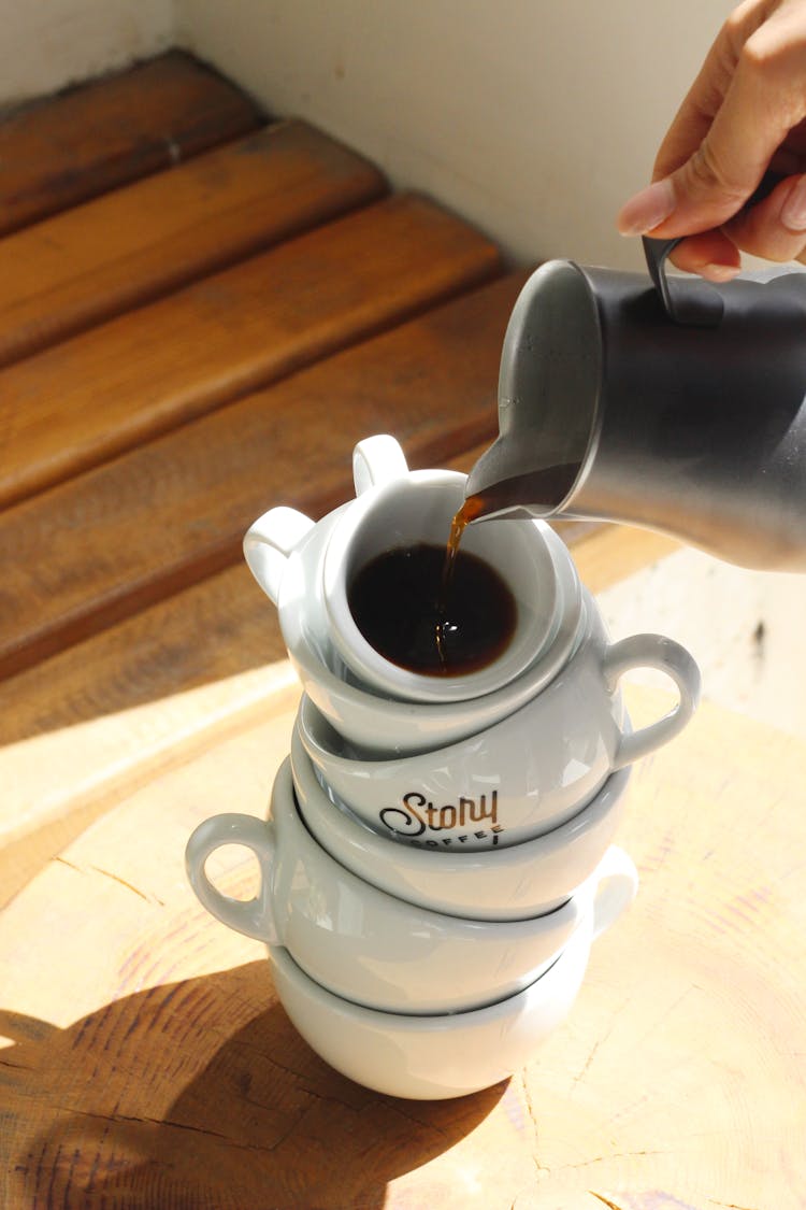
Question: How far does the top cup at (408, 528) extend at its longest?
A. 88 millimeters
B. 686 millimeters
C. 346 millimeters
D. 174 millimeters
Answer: A. 88 millimeters

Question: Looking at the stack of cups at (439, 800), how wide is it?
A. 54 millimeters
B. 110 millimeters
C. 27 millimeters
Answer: B. 110 millimeters

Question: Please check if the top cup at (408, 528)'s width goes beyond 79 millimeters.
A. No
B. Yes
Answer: A. No

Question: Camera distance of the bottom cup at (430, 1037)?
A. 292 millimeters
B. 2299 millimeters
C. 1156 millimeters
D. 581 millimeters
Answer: D. 581 millimeters

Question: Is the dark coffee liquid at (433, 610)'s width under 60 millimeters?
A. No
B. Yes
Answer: B. Yes

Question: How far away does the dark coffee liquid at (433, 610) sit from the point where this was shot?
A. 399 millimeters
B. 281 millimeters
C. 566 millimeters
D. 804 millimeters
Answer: C. 566 millimeters

